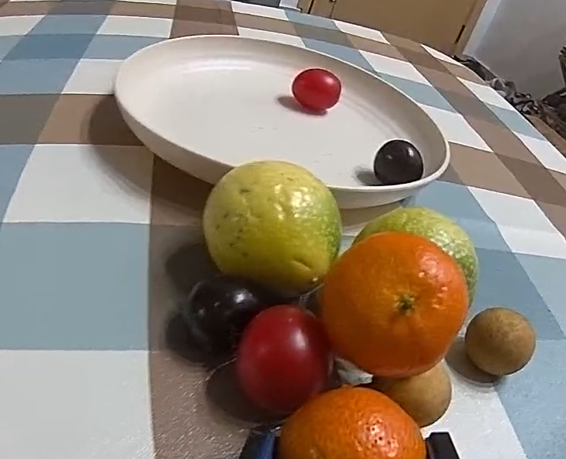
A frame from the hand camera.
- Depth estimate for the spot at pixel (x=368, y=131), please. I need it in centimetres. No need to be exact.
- 31 centimetres
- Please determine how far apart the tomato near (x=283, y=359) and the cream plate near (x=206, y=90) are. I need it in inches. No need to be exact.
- 9 inches
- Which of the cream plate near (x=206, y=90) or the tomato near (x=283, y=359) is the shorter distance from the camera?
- the tomato
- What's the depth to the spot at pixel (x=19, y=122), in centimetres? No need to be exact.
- 24 centimetres
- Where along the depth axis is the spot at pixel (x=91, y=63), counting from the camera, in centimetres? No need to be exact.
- 32 centimetres
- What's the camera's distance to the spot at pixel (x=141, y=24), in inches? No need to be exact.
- 16 inches
